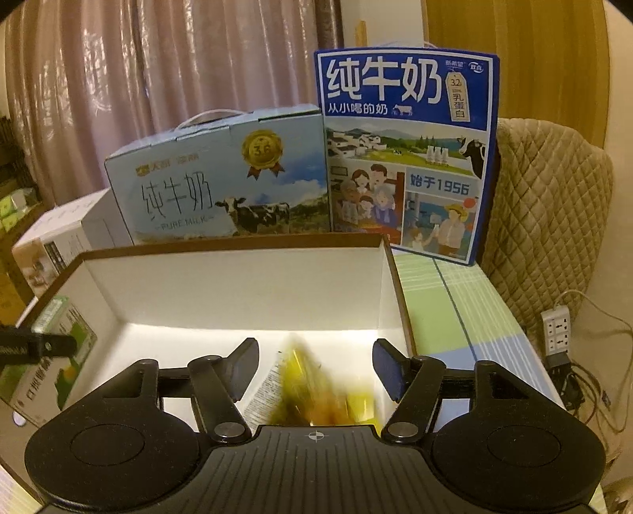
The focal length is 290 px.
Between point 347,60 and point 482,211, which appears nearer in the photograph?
point 347,60

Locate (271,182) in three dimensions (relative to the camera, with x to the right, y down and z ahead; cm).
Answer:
(-5.3, -10.8, 33.7)

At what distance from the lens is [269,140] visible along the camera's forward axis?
30.6 centimetres

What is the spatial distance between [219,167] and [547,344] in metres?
0.754

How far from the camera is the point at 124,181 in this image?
298 mm

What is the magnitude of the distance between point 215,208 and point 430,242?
28.8cm

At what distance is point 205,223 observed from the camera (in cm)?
35.3

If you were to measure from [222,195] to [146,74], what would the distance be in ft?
3.529

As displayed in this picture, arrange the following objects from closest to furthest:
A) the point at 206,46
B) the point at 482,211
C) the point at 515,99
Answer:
the point at 482,211, the point at 515,99, the point at 206,46

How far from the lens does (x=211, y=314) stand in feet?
0.999

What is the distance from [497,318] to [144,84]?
1.392 meters

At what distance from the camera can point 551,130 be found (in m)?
0.357

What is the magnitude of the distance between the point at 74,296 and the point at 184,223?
0.554ft

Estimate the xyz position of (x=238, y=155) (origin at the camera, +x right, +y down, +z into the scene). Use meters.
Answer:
(-0.088, -0.133, 0.310)

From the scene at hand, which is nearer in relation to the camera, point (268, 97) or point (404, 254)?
point (404, 254)

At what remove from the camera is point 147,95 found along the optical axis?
3.046 ft

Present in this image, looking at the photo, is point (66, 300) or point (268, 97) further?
point (268, 97)

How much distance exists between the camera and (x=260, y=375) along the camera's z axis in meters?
0.270

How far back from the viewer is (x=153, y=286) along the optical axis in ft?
0.943

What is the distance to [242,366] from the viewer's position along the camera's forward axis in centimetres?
10.9

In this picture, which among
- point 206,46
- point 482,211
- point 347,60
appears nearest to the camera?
point 347,60

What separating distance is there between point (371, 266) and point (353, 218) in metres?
0.188

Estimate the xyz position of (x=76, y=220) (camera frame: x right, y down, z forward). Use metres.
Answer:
(-0.342, -0.075, 0.313)
